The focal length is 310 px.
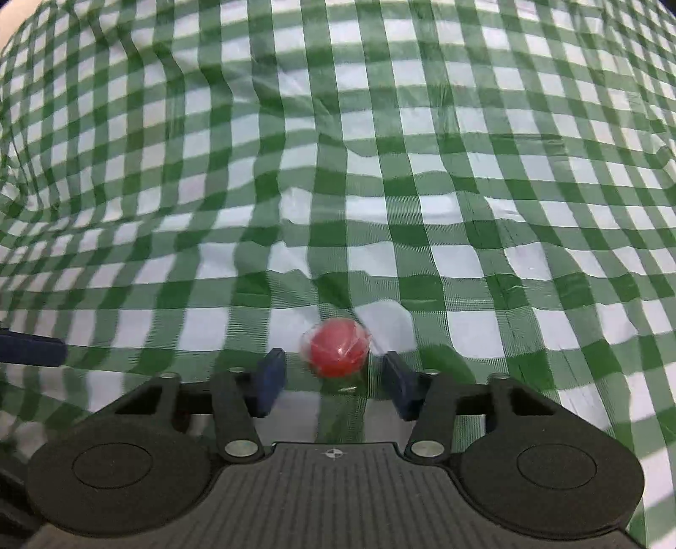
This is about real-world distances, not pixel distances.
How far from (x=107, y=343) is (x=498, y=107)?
41.0 centimetres

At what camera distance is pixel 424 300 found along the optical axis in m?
0.18

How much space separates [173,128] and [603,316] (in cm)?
44.4

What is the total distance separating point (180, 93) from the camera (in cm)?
28.9

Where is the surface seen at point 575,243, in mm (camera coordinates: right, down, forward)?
(196, -33, 202)

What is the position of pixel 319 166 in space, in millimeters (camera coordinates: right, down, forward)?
(-14, -101, 259)

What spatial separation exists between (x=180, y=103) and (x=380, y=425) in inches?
14.83

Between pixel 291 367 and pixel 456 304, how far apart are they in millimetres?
102

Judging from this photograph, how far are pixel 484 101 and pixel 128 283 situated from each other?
0.38m

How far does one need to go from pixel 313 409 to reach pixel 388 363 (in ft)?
0.15

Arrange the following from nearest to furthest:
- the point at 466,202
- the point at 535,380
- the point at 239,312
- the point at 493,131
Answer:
the point at 535,380 → the point at 239,312 → the point at 466,202 → the point at 493,131

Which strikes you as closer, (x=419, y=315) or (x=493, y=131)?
(x=419, y=315)

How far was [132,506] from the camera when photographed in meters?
0.03

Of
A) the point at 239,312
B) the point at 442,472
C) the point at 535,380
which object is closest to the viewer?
the point at 442,472

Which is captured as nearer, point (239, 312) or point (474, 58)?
point (239, 312)

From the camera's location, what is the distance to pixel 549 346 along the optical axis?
15.1 centimetres

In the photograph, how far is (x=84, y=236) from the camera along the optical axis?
27.5 cm

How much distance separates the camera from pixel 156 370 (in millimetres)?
162

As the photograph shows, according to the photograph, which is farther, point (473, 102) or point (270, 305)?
point (473, 102)

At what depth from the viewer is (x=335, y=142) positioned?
0.914 feet

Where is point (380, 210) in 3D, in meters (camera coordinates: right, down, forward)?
(0.035, -0.058, 0.244)

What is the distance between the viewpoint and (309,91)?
28.5 cm

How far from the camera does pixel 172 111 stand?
0.968 feet
